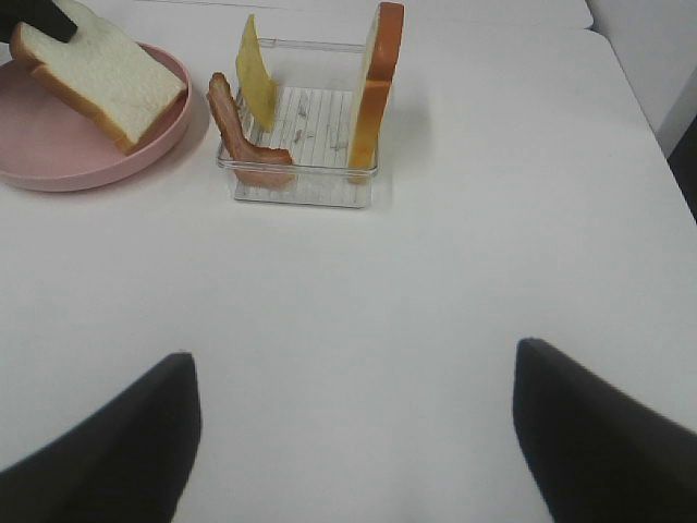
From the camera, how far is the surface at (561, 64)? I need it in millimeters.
approx. 626mm
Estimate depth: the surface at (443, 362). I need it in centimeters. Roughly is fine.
approx. 38cm
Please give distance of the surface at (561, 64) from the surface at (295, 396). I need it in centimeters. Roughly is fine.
approx. 49cm
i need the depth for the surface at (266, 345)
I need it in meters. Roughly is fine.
approx. 0.39m
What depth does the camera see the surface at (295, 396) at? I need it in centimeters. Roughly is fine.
approx. 36cm
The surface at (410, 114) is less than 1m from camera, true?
yes
